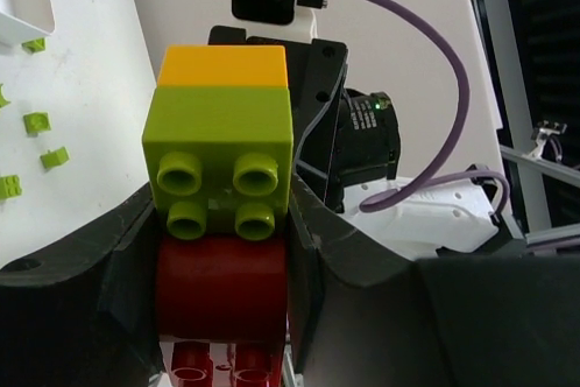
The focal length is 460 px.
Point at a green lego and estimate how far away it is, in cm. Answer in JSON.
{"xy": [2, 188], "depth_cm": 31.7}
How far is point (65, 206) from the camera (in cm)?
40.8
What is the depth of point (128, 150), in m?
0.581
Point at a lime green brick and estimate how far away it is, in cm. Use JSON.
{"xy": [216, 141], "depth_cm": 10.1}
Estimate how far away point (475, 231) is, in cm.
44.0
